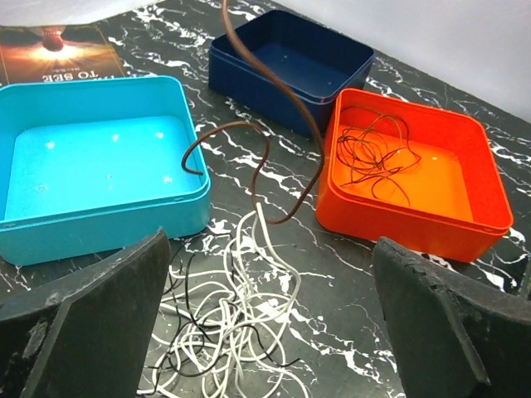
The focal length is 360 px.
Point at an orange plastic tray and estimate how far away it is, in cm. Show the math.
Position in the image: (447, 219)
Edges: (327, 156), (506, 197)
Size in pixels = √((506 − 327)² + (197 − 156)²) = 184 px
Actual size ≈ 18.7 cm
Depth = focal length × actual size ÷ size in pixels = 360 × 18.7 ÷ 184 = 36.6 cm
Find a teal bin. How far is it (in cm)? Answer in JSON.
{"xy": [83, 182], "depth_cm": 36.6}
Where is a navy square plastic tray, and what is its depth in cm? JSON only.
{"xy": [320, 61], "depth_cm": 59.1}
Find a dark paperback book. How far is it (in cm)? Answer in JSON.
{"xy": [64, 53], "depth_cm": 49.2}
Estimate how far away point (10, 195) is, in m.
0.343
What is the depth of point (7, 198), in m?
0.340
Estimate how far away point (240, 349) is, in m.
0.286
